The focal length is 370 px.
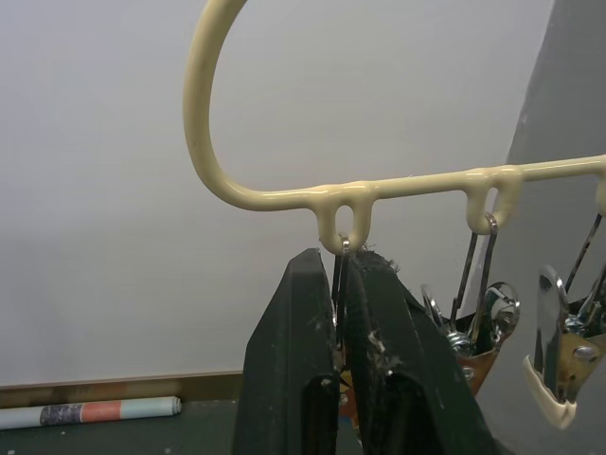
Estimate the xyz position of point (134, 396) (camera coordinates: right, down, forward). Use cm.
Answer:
(-44.0, 46.2, 98.7)

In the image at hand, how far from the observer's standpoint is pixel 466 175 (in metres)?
0.106

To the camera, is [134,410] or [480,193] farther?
[134,410]

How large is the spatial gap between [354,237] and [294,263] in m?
0.020

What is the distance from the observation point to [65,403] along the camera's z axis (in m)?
0.966

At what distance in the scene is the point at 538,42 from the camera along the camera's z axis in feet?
2.503

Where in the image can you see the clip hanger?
(398, 187)

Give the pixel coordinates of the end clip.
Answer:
(339, 285)

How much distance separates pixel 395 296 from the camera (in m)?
0.073

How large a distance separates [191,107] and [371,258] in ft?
0.166

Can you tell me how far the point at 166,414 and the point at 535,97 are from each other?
1.149 m

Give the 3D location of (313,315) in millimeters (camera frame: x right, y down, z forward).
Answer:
(3, 17, 70)

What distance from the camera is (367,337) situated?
0.214 feet

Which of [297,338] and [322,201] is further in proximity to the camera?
[322,201]

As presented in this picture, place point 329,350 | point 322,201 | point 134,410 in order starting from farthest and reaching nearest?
1. point 134,410
2. point 322,201
3. point 329,350

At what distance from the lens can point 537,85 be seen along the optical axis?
0.765 metres

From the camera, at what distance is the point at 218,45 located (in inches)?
2.77

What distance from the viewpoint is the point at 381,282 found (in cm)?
7.7
